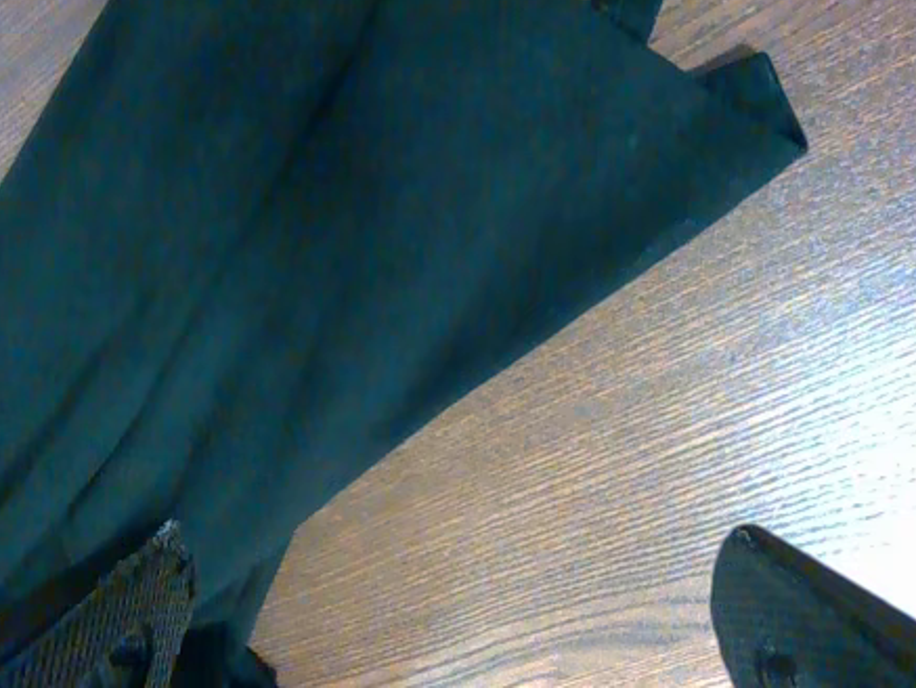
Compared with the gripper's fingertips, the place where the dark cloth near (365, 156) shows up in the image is higher.
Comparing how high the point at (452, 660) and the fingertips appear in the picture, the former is lower.
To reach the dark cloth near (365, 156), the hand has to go left.
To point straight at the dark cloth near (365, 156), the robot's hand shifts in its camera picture up.
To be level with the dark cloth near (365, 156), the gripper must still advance 6.5 in.
